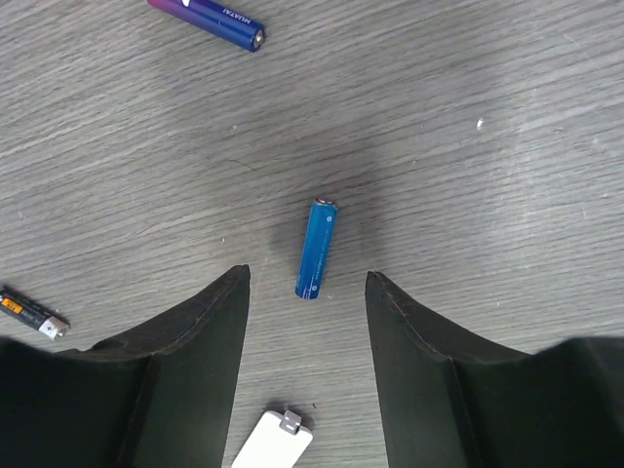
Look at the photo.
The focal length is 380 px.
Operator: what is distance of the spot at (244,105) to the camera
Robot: The distance from the camera to the spot at (244,105) is 0.148 m.
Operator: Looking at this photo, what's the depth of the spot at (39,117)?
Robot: From the viewpoint of this photo, the spot at (39,117) is 0.165 m away.
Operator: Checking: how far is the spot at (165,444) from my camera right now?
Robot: The camera sees the spot at (165,444) at a depth of 0.071 m.
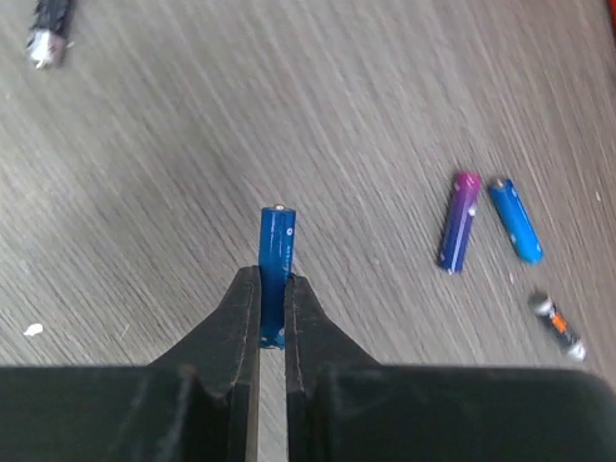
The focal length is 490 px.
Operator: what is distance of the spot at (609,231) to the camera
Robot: The distance from the camera to the spot at (609,231) is 0.257 m.
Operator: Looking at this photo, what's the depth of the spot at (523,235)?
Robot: From the viewpoint of this photo, the spot at (523,235) is 0.225 m away.
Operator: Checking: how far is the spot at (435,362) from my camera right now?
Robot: The camera sees the spot at (435,362) at a depth of 0.229 m.
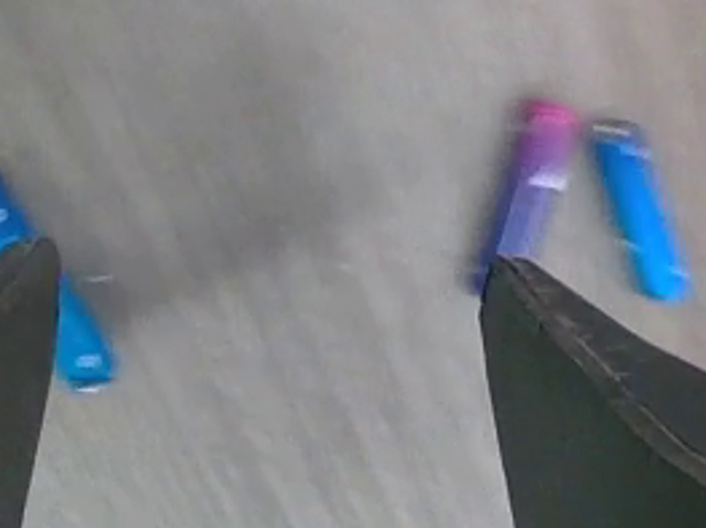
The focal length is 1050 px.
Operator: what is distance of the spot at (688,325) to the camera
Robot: The distance from the camera to the spot at (688,325) is 0.256 m.
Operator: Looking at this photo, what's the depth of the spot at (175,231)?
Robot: From the viewpoint of this photo, the spot at (175,231) is 0.192 m away.
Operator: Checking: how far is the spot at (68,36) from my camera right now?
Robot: The camera sees the spot at (68,36) at a depth of 0.174 m.
